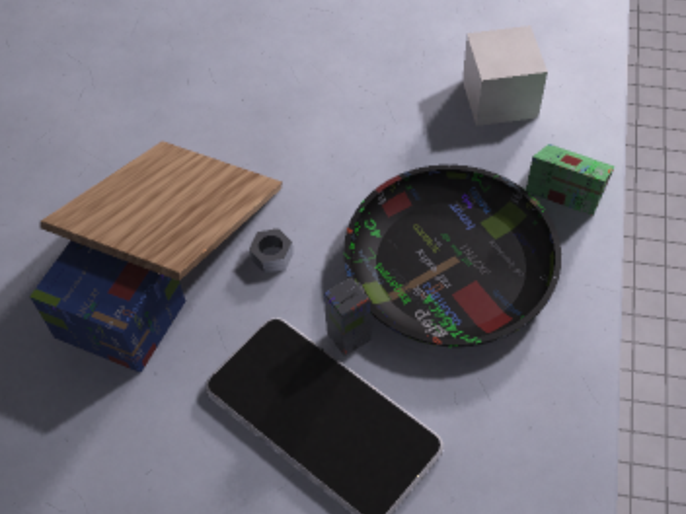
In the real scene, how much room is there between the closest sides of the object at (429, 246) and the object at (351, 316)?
About 0.2 inches.

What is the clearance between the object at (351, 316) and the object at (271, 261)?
About 2.3 inches.

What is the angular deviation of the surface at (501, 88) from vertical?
About 1 degree.

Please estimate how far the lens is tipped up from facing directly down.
About 34 degrees.

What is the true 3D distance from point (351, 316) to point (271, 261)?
About 3.5 inches.

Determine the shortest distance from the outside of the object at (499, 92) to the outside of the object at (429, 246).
About 2.2 inches.

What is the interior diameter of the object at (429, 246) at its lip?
About 5.4 inches.

